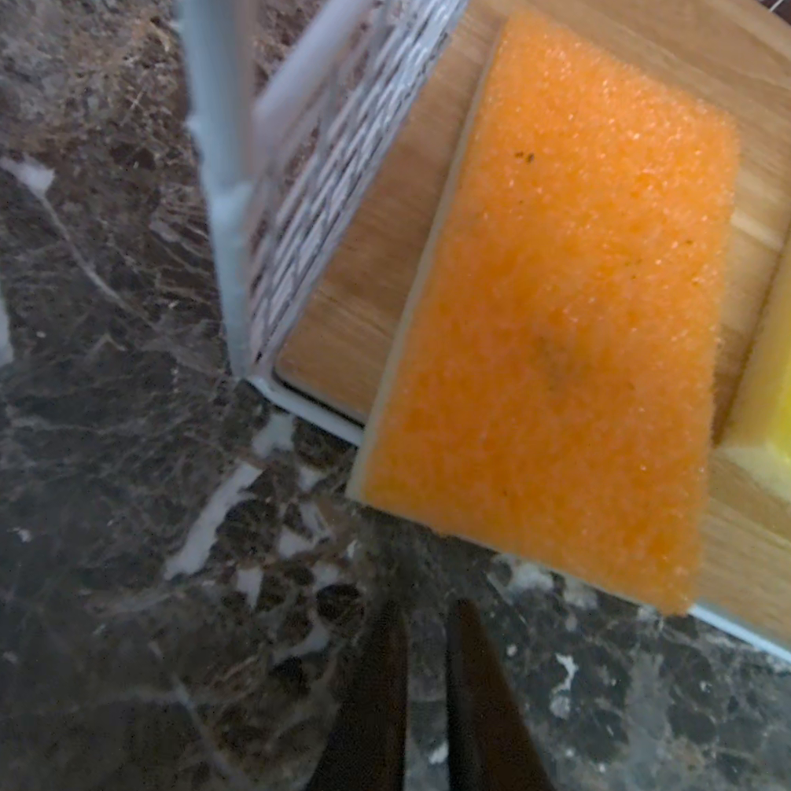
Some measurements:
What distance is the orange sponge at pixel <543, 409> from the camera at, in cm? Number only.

10.6

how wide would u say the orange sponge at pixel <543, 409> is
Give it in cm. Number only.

6.9

